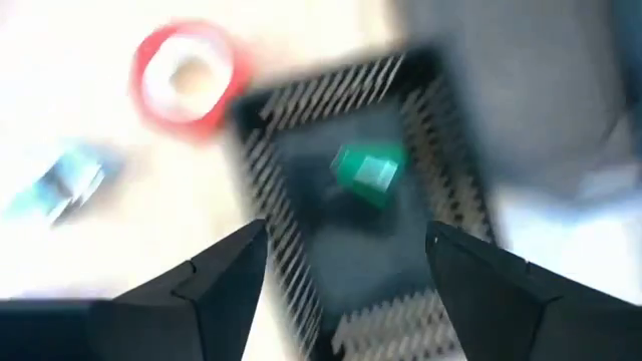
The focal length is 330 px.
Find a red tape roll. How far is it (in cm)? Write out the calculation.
Pixel: (197, 126)
Endpoints: (154, 123), (218, 27)
Apparent size = √((218 - 154)² + (123 - 27)²) = 115 px
Physical size ≈ 7.3 cm
Depth = focal length · physical size / apparent size = 330 · 7.3 / 115 = 20.9 cm
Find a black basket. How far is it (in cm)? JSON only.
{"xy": [366, 311], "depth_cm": 20.9}
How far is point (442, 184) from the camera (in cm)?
21.1
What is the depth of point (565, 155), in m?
0.22
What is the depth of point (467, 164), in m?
0.19
